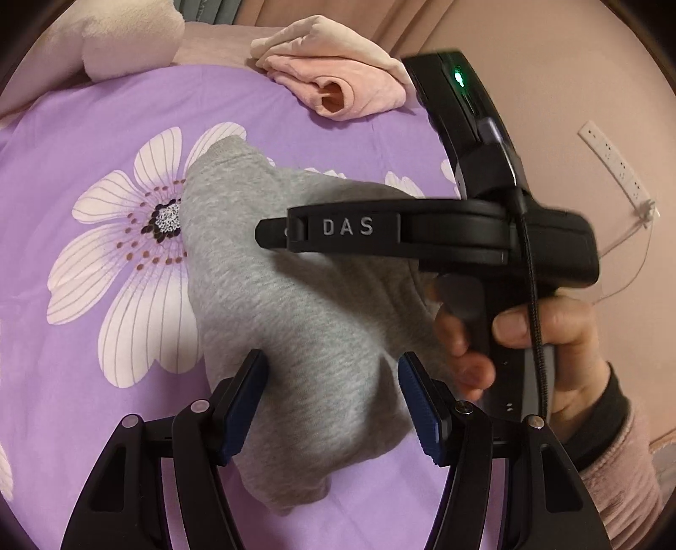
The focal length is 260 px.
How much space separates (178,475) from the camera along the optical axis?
0.142 ft

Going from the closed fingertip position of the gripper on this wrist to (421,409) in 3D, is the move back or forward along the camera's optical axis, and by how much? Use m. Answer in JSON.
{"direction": "back", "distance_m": 0.047}

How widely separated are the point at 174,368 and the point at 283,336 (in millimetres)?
85

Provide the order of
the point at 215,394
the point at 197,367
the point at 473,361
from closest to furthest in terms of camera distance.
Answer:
the point at 215,394, the point at 473,361, the point at 197,367

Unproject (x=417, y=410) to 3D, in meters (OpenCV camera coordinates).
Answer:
(0.030, 0.045, 0.087)

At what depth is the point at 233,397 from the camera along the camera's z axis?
0.079 meters

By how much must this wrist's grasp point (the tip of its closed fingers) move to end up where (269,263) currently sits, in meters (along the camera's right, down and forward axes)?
(-0.035, -0.049, 0.005)

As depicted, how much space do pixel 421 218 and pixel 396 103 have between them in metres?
0.432

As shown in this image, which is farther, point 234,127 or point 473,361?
point 234,127

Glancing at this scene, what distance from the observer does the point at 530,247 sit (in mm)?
68

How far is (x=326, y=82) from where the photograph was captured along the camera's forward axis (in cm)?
26.1

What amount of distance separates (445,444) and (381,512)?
12.7 centimetres

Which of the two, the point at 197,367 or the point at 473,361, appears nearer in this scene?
the point at 473,361

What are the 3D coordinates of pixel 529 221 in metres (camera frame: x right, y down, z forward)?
(0.064, -0.023, 0.067)

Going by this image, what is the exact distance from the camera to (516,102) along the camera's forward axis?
0.644 m

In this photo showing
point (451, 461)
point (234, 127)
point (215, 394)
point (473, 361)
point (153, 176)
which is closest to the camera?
point (451, 461)

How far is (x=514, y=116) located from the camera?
2.222ft

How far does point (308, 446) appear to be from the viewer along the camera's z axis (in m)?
0.100

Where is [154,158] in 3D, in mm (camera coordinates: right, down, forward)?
(-190, -136, 195)

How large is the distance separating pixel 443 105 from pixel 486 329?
0.311 ft

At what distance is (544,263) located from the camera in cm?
6.6

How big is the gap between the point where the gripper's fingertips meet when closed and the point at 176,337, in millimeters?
106

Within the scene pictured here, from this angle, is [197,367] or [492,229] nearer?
[492,229]

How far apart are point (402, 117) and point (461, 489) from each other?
528 mm

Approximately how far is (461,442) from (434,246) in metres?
0.060

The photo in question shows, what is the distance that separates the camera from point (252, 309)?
0.122m

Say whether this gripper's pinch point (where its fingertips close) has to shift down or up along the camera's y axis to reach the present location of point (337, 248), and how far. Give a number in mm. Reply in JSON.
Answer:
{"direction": "up", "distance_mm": 49}
